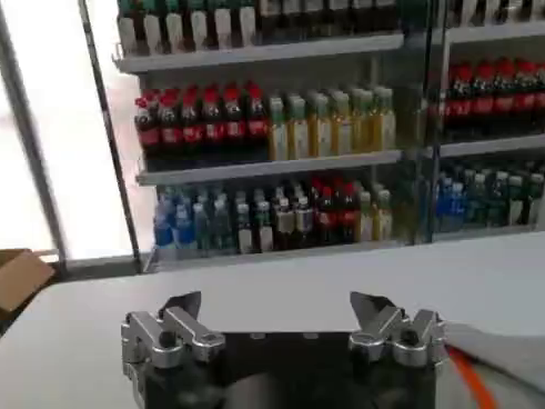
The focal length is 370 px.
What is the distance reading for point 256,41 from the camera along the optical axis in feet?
3.75

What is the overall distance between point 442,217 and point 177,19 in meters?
1.12

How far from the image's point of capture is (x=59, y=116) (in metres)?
1.74

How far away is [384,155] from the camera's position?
1.25m

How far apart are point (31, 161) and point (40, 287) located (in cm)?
62.4

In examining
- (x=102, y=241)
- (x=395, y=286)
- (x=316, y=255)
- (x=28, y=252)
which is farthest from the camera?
(x=102, y=241)

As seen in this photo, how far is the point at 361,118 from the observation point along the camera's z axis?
4.048 ft

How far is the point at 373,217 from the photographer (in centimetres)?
134.5

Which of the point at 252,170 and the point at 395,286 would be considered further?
the point at 252,170

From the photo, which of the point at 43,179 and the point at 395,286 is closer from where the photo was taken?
the point at 395,286

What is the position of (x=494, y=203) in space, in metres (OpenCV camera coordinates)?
(0.812, -0.001, 1.375)

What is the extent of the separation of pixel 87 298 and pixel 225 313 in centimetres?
18.2

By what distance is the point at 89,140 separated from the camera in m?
1.79

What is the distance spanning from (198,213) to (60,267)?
1209 mm

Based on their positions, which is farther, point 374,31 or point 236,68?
point 236,68

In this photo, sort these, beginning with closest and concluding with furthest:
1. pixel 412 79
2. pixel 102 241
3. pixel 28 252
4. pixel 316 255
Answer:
pixel 412 79 < pixel 316 255 < pixel 28 252 < pixel 102 241

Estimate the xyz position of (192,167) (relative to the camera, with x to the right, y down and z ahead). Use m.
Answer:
(-0.265, -0.122, 1.203)

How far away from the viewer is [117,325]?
39.1 centimetres

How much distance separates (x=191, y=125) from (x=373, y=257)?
0.85 metres

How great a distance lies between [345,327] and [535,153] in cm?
156.0

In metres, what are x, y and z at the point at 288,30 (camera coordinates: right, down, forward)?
(0.048, -0.547, 1.161)

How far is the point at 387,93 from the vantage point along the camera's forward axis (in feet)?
3.99

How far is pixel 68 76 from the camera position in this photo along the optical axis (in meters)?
1.68
